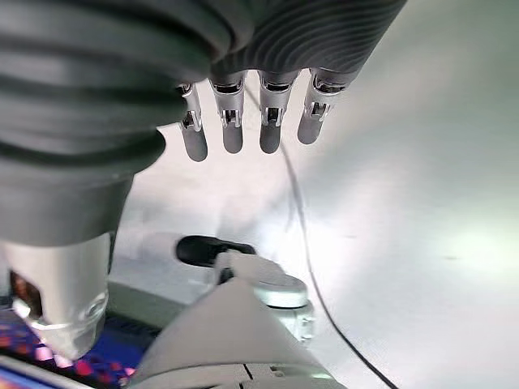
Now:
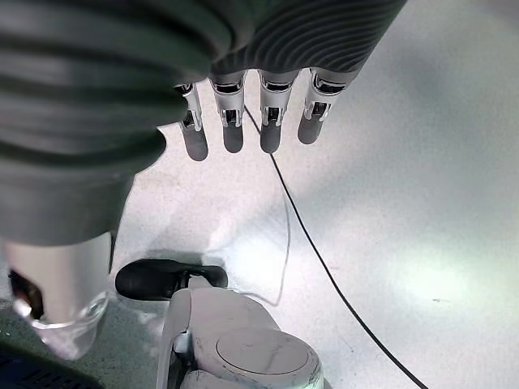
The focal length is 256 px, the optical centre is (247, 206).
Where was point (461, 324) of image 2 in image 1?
[477, 278]
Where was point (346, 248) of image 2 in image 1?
[357, 218]
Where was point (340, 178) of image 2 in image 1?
[347, 156]
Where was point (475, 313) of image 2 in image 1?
[491, 266]
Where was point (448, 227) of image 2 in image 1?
[458, 188]
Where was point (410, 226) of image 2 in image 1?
[419, 192]
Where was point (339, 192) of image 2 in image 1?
[346, 168]
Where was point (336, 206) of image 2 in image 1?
[345, 181]
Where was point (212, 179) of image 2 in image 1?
[231, 171]
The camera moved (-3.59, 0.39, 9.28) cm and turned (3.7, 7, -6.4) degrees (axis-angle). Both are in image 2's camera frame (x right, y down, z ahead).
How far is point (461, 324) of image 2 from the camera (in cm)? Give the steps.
In image 1: (477, 278)
Lens distortion: small
Without the rotation = (477, 278) rotated by (-3.7, -7, 6.4) degrees = (421, 311)
Shift in x = 421 − 461 = -40 px
Pixels from centre = 421 − 247 = 174 px
Depth = (focal length × move right − pixels from centre × move ahead) ÷ shift = (256 × (-3.59) − 174 × 9.28) ÷ (-40) = (-919.04 − 1614.72) ÷ (-40) = -2533.76 ÷ (-40) = 63.3 cm
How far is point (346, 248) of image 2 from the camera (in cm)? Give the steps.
In image 1: (357, 218)
Lens distortion: small
Without the rotation = (357, 218) rotated by (-3.7, -7, 6.4) degrees = (319, 244)
Shift in x = 319 − 346 = -27 px
Pixels from centre = 319 − 247 = 72 px
Depth = (focal length × move right − pixels from centre × move ahead) ÷ shift = (256 × (-3.59) − 72 × 9.28) ÷ (-27) = (-919.04 − 668.16) ÷ (-27) = -1587.2 ÷ (-27) = 58.8 cm
